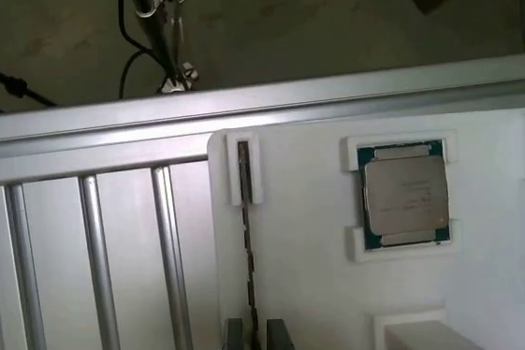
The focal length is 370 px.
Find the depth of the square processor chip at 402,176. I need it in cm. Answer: The range from the camera to the square processor chip at 402,176 is 18.5 cm.
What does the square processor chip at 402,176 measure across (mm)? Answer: The true width of the square processor chip at 402,176 is 44 mm.
